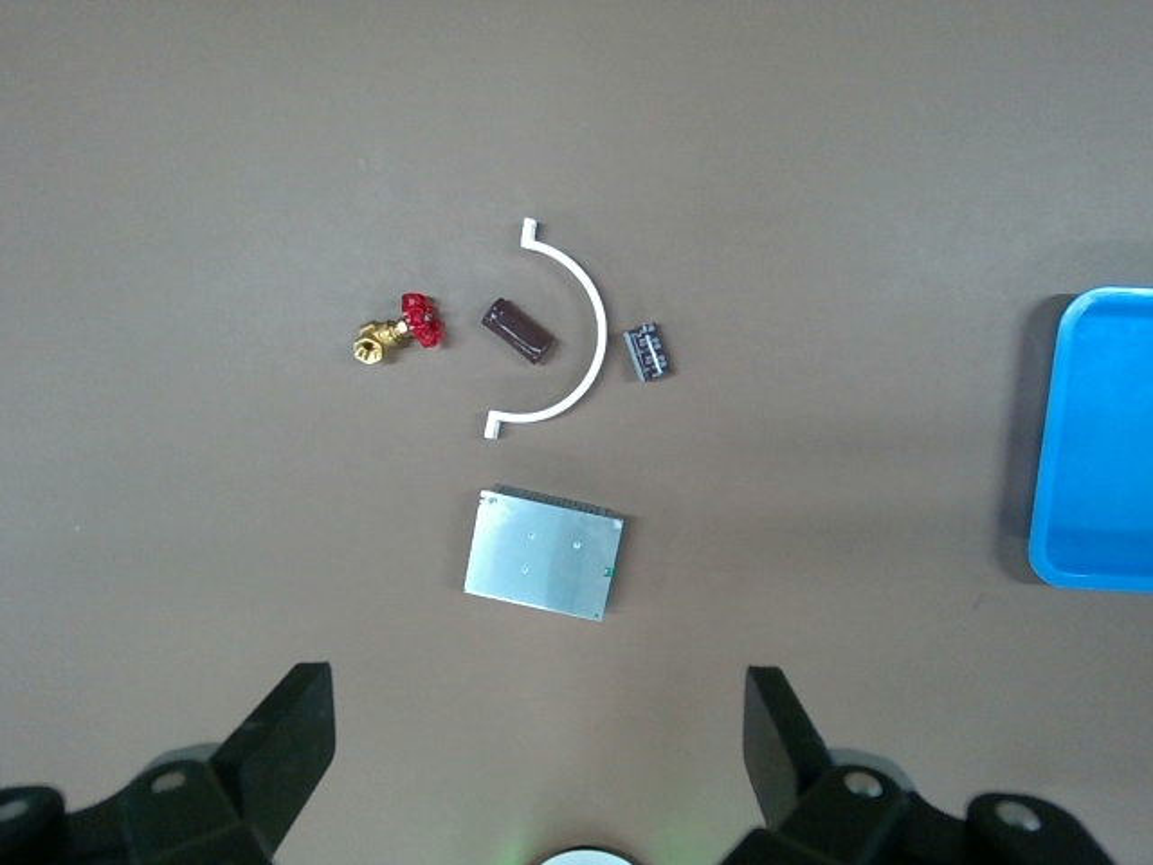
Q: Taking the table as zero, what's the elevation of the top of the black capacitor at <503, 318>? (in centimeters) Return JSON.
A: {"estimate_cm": 2.5}
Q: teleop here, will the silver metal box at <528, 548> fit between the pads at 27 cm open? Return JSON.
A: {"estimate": true}
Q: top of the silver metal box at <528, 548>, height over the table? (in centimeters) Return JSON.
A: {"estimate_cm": 3.7}
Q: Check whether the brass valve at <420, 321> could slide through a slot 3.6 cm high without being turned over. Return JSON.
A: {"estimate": false}
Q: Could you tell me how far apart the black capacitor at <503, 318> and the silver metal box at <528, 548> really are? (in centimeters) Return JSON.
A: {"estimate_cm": 20.8}
